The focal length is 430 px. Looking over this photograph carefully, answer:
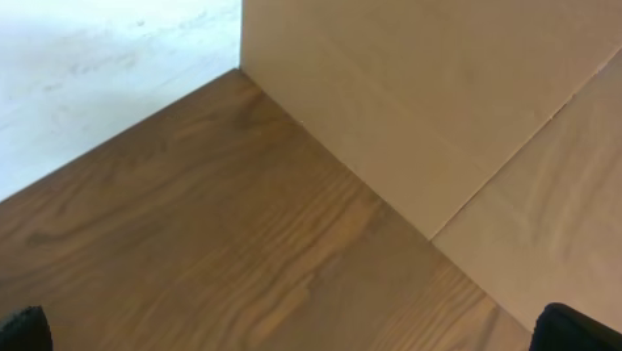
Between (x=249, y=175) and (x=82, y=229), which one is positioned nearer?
(x=82, y=229)

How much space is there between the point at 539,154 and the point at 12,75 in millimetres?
534

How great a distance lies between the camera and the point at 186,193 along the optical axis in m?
0.586

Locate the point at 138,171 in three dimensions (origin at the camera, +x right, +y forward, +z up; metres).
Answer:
(-0.243, 0.593, 0.005)

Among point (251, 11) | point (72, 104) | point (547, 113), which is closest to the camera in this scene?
point (547, 113)

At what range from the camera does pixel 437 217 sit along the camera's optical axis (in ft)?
1.839

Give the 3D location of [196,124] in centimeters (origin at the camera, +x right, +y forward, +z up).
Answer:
(-17.6, 65.1, 7.8)

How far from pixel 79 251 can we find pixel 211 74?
0.335 meters

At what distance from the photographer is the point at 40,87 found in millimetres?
471

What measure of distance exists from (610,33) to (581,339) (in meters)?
0.309

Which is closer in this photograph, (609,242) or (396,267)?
(609,242)

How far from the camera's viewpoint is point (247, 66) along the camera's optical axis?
70.2cm

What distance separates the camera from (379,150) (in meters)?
0.571

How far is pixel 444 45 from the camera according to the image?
16.15 inches

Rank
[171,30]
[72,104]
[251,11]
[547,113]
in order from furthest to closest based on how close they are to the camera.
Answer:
[251,11], [171,30], [72,104], [547,113]

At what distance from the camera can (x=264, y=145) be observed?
0.649 meters

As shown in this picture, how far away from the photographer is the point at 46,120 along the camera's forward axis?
50.7 centimetres

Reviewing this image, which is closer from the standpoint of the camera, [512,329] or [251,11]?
[512,329]

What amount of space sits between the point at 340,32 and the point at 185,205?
11.89 inches

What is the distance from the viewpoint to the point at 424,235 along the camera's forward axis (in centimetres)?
60.3

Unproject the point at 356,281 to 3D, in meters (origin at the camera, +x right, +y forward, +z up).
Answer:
(0.059, 0.556, -0.139)

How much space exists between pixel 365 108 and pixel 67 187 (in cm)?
41.1

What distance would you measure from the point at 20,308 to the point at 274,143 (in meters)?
0.389
